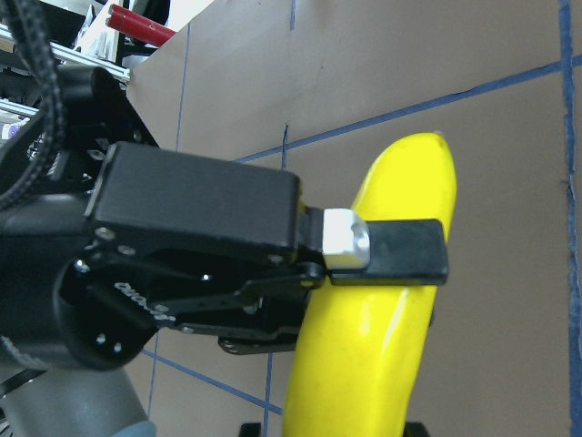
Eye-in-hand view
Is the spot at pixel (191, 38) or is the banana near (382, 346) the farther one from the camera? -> The spot at pixel (191, 38)
